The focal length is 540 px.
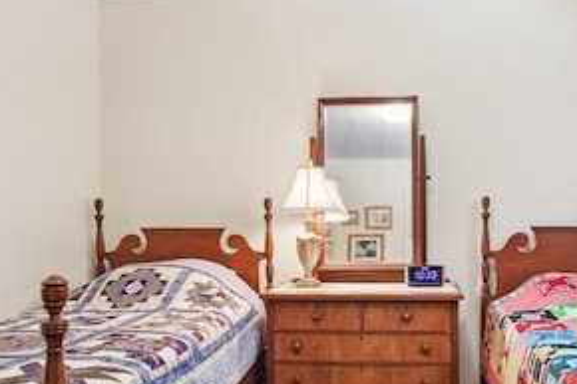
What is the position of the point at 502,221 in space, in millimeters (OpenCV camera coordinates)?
(1255, 175, 2980)

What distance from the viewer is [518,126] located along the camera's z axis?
3008 mm

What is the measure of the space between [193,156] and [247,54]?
0.68m

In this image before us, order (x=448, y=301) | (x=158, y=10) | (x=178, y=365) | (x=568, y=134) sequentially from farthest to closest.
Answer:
(x=158, y=10)
(x=568, y=134)
(x=448, y=301)
(x=178, y=365)

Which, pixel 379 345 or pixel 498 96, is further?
pixel 498 96

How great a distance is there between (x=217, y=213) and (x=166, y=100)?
2.46 ft

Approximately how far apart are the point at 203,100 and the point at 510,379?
92.2 inches

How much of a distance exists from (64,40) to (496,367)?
2901 mm

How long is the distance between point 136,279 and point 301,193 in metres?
0.97

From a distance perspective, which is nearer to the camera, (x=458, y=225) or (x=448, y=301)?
(x=448, y=301)

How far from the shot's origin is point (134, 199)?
11.4ft

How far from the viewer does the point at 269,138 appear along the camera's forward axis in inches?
131

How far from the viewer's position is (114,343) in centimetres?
198

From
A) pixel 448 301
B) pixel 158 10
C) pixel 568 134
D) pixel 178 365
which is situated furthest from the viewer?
pixel 158 10

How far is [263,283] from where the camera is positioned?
3.21 meters

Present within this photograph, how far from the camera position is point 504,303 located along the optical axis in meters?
2.70

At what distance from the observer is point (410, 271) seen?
281 centimetres

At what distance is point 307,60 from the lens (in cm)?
330

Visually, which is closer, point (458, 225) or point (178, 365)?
point (178, 365)

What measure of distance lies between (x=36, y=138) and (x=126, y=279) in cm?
84

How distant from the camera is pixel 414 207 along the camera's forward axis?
119 inches

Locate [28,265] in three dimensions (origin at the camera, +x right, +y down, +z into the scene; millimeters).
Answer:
(-1274, 392, 2953)

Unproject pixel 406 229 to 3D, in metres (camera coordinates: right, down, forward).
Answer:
(0.70, 0.22, 3.04)
